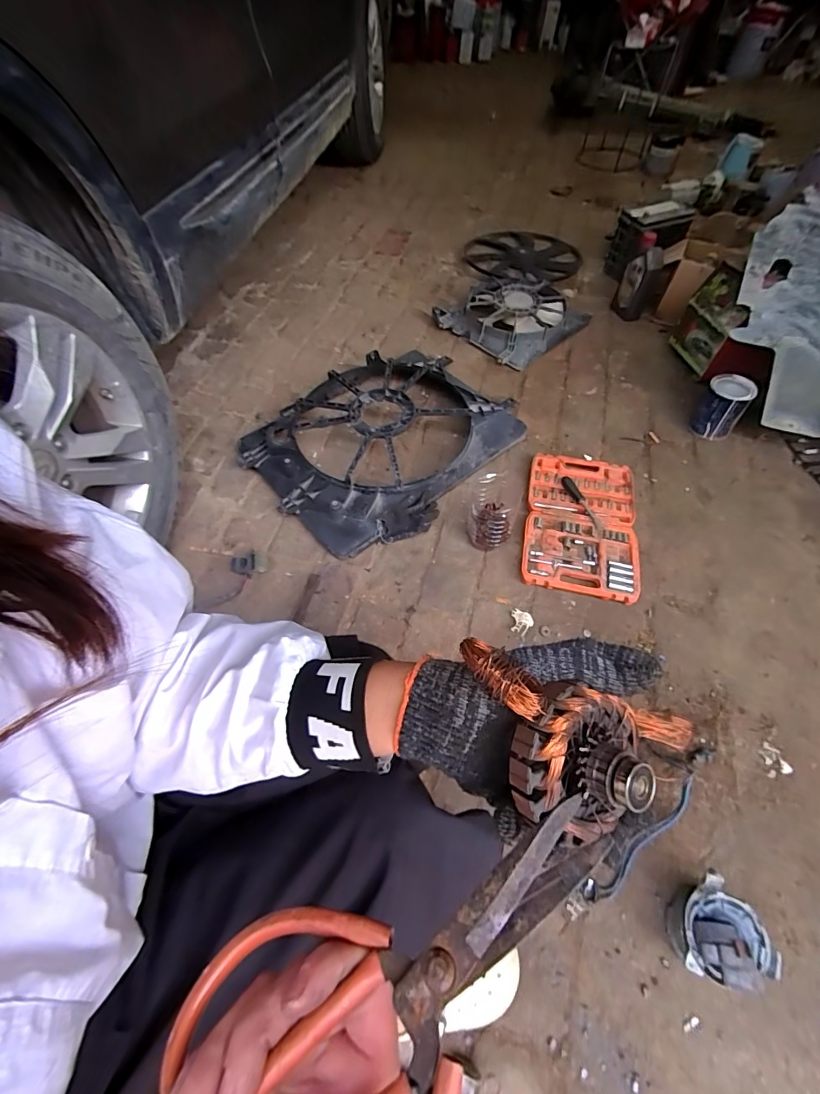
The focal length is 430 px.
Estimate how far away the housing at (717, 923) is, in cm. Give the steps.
Edge pixels: (686, 886), (750, 991)
Real span: about 17.0 cm
Span in pixels = sqrt((750 - 686)^2 + (991 - 886)^2) = 123 px
Depth = focal length * real span / span in pixels = 430 * 17.0 / 123 = 59.4 cm
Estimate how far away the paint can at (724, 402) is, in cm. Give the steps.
Edge pixels: (741, 375), (704, 439)
Real span: about 19.3 cm
Span in pixels = sqrt((741 - 704)^2 + (439 - 375)^2) = 74 px
Depth = focal length * real span / span in pixels = 430 * 19.3 / 74 = 112.1 cm
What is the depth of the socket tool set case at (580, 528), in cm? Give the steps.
Edge pixels: (580, 457), (580, 595)
Real span: about 32.5 cm
Span in pixels = 595 - 457 = 138 px
Depth = focal length * real span / span in pixels = 430 * 32.5 / 138 = 101.3 cm
